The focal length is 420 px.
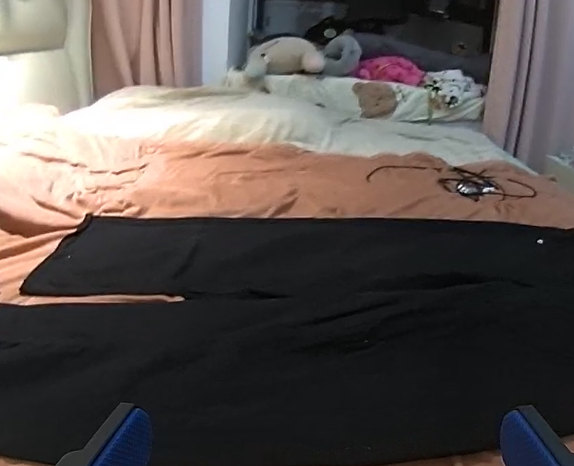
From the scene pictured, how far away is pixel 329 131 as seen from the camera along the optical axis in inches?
51.05

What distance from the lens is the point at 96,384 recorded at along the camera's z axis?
343mm

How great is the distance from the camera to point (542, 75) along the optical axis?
4.649 feet

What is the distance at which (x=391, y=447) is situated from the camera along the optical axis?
0.937 feet

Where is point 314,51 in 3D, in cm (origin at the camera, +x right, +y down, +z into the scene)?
(10.3, -78.2, 168.9)

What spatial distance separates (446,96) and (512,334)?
153.5 centimetres

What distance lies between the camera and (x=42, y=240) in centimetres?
64.7

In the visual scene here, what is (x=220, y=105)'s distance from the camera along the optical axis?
131.4cm

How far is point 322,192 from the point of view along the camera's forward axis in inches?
32.72

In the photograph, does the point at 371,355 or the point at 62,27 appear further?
the point at 62,27

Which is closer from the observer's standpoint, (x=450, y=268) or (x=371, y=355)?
(x=371, y=355)

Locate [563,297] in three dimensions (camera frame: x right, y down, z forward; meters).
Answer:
(0.368, 0.078, 0.471)

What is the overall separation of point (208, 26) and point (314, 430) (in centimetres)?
165.5

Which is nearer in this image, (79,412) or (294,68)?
(79,412)

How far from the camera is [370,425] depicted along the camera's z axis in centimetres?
30.7

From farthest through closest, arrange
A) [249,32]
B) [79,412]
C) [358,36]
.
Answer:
[249,32] > [358,36] > [79,412]

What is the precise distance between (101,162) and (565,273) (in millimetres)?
992

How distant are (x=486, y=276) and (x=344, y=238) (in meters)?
0.223

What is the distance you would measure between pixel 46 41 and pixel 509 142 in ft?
6.332

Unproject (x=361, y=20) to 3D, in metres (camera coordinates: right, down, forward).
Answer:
(0.338, -1.042, 1.851)

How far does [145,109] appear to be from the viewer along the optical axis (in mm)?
1284

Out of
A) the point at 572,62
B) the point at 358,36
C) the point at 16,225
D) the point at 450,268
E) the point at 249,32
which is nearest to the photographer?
the point at 450,268

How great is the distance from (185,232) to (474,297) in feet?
1.461
